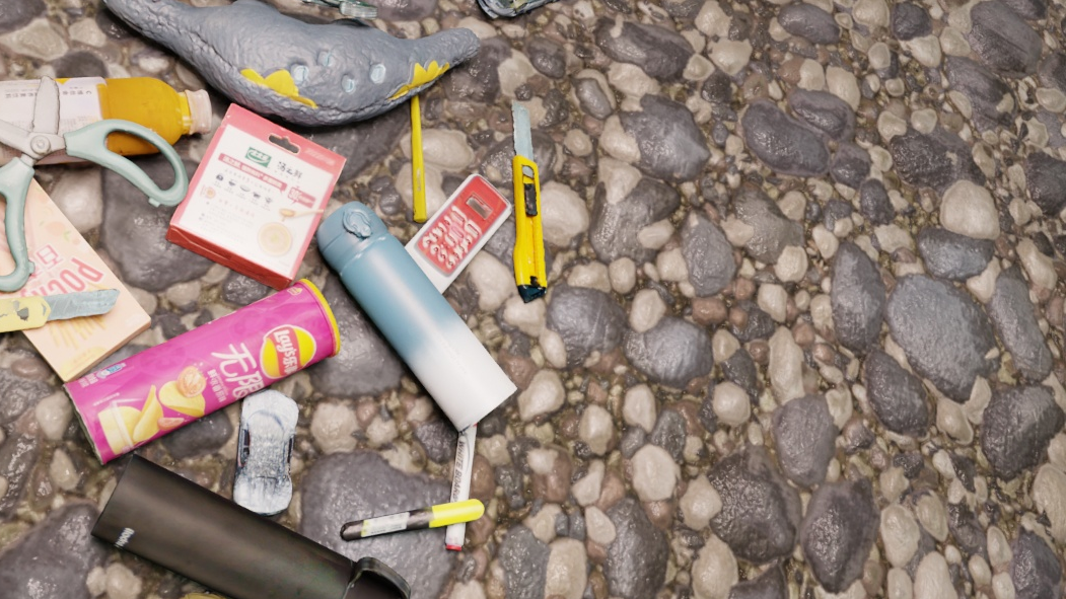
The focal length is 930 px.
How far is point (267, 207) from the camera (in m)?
0.792
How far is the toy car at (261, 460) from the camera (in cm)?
76.8
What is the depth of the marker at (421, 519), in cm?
79.1
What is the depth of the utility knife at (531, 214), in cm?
92.0
